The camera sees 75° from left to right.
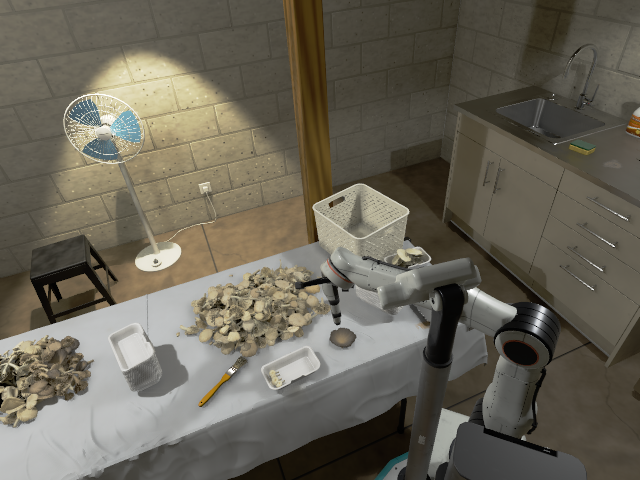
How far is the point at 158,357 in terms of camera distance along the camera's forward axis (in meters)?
1.42

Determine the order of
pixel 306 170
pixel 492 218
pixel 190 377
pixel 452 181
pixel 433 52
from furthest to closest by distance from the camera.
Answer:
pixel 433 52
pixel 452 181
pixel 492 218
pixel 306 170
pixel 190 377

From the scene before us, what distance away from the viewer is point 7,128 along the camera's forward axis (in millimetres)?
2464

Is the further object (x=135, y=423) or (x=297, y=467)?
(x=297, y=467)

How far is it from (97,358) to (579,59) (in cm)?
283.7

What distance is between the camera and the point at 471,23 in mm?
3073

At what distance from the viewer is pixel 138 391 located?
1.32 meters

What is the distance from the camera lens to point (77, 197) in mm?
2842

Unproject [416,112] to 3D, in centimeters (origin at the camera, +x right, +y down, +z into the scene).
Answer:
(81.6, -107.7, 352.2)

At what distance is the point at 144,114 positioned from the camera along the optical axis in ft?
8.89

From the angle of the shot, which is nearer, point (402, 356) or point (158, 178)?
point (402, 356)

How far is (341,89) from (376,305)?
2147 millimetres

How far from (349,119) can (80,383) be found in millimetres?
2629

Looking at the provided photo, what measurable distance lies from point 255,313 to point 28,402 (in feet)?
2.43

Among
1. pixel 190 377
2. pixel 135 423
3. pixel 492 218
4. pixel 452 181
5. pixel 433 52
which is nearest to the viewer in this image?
pixel 135 423

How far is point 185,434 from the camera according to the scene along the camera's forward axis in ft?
3.93

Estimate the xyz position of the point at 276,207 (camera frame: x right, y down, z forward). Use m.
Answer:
(-0.358, -0.268, 3.432)

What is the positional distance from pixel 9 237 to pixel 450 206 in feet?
9.99

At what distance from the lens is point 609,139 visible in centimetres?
208.2

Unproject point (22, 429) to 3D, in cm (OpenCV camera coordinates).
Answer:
(-88.9, 56.6, 124.5)

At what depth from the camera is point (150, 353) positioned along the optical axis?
50.60 inches

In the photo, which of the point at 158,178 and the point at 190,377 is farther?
the point at 158,178

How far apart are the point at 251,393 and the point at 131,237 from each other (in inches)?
90.15
